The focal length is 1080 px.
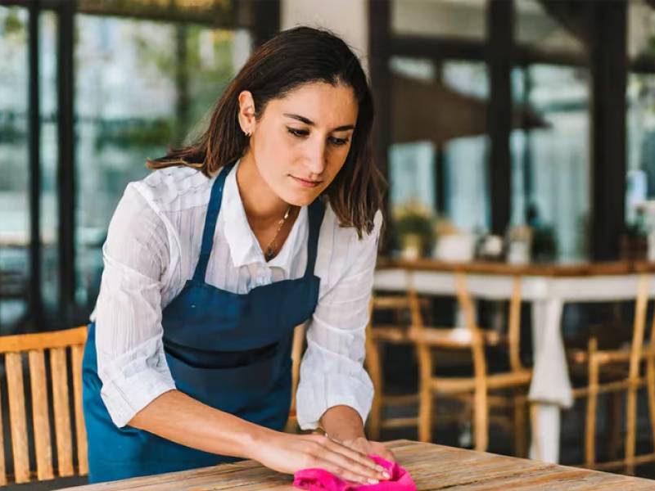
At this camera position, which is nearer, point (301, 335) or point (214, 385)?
point (214, 385)

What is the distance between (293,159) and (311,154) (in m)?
0.03

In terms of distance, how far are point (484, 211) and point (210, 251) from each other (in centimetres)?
566

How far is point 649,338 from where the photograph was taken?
6.53 meters

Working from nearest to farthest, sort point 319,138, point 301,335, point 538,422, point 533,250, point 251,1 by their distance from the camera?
1. point 319,138
2. point 301,335
3. point 538,422
4. point 533,250
5. point 251,1

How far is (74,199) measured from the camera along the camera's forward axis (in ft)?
20.3

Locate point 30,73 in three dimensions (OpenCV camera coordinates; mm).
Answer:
(-1663, -966, 6079)

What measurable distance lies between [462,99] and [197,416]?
19.2 feet

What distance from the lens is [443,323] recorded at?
718 cm

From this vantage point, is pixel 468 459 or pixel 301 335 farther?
pixel 301 335

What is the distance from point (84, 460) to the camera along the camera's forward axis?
2.03 meters

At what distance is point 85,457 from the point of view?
6.67ft

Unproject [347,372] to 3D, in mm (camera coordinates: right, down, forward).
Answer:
(34, 215, 1834)

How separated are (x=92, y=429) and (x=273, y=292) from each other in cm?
39

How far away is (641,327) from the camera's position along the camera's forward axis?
4.44m

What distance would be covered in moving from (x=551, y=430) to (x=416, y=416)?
1.21 m

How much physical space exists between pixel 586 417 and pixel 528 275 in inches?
48.3

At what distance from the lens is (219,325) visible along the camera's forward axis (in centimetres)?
175

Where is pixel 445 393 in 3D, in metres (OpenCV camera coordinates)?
(0.56, 0.70, 5.15)

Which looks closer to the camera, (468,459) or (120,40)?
(468,459)

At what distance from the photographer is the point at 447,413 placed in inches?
224

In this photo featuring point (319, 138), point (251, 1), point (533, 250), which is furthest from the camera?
point (251, 1)

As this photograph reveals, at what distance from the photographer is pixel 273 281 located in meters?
1.80
